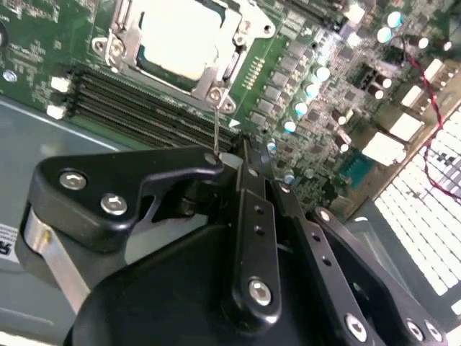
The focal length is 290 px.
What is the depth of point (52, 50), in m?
0.19
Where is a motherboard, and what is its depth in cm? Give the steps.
Pixel: (312, 76)
Edge pixels: (34, 108), (429, 108)
Size in pixels = 429 - 34 = 395 px
Physical size ~ 27.8 cm
Distance from the camera = focal length * physical size / size in pixels = 290 * 27.8 / 395 = 20.4 cm
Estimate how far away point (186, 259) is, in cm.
7.4
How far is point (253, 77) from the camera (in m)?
0.20
